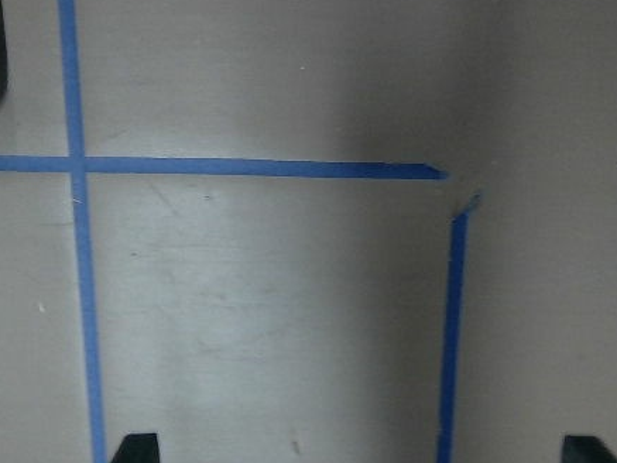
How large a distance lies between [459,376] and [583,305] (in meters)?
0.091

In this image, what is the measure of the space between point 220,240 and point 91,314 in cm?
9.9

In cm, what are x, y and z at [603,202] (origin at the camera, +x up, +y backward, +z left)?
(1.8, -40.7, -18.1)

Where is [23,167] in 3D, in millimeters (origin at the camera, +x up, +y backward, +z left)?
(39, -402, 175)

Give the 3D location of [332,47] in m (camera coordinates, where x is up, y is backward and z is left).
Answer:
(0.107, -0.383, -0.014)

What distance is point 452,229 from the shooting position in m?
0.410

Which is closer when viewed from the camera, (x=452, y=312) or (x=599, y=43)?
(x=599, y=43)

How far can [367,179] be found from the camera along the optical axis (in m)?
0.403

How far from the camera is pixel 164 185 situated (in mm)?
404

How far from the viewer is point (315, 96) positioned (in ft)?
1.282

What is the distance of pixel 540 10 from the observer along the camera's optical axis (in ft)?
1.242

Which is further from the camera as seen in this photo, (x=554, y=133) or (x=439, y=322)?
(x=439, y=322)

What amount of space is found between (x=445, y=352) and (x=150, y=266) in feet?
0.650

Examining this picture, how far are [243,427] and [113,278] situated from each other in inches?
5.21

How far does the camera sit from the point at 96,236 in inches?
16.24

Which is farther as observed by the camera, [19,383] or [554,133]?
[19,383]

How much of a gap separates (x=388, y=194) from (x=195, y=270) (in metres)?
0.130

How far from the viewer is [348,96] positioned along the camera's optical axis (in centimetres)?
39.1

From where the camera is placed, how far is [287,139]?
1.303 feet

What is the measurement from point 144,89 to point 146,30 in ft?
0.110

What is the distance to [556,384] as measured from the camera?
0.437 meters
